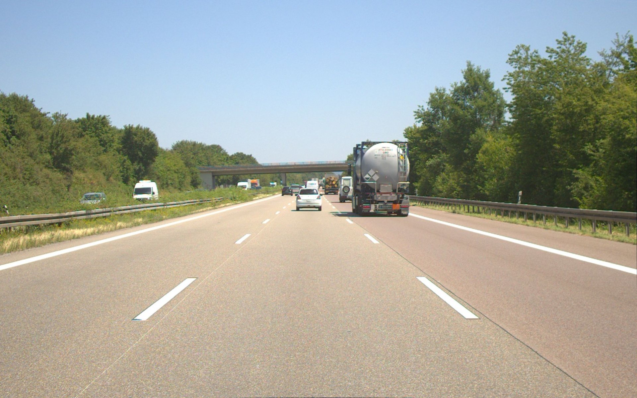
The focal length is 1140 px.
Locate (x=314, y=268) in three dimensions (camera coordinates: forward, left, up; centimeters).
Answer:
(2103, 3, -135)

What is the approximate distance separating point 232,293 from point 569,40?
4894 cm

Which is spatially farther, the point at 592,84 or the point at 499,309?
the point at 592,84

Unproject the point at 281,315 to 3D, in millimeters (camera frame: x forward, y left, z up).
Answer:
(13317, 408, -1404)

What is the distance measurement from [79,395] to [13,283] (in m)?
10.2

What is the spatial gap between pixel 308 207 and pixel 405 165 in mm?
17747

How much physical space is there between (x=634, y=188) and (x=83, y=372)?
40922 mm

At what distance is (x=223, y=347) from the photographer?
34.9ft

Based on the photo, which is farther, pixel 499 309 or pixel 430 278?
pixel 430 278

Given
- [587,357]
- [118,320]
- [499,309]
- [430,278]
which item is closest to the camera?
[587,357]

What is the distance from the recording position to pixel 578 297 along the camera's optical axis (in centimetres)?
1555

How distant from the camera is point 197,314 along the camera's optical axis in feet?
44.0

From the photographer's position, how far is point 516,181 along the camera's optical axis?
73359 mm

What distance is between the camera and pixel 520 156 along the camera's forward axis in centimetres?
7350

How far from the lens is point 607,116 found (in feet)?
175

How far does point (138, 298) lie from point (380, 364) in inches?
249

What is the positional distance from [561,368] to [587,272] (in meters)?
11.0

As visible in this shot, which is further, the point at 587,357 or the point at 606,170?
the point at 606,170

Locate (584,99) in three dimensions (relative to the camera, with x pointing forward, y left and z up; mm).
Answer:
(54594, -12877, 4586)

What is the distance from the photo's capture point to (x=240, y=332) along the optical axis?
1184 cm

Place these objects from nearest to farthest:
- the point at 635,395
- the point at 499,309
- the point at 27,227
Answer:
the point at 635,395 < the point at 499,309 < the point at 27,227

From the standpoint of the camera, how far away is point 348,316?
1328 centimetres

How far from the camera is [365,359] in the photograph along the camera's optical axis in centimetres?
1006
